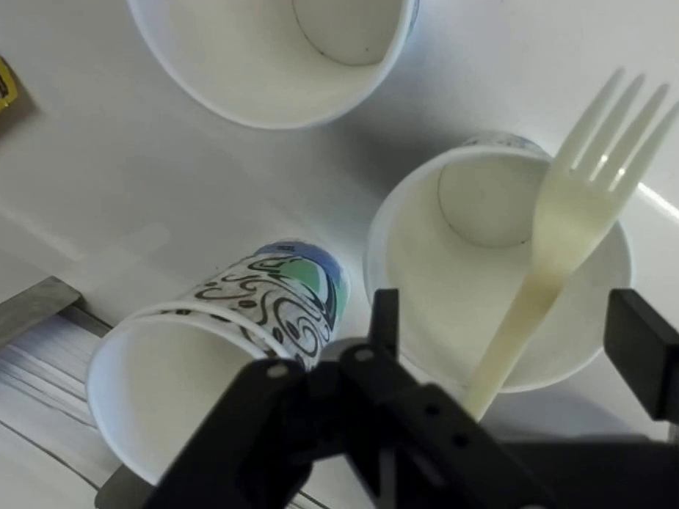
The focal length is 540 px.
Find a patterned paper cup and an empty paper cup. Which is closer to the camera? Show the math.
Patterned paper cup: pixel (442, 304), depth ≈ 22.1 cm
Empty paper cup: pixel (243, 62), depth ≈ 19.4 cm
Depths: 19.4 < 22.1
Closer: empty paper cup
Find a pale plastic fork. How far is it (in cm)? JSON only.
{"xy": [565, 229], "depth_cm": 15.6}
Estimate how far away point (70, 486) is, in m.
0.279
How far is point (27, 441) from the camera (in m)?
0.276
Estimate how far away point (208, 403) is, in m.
0.247
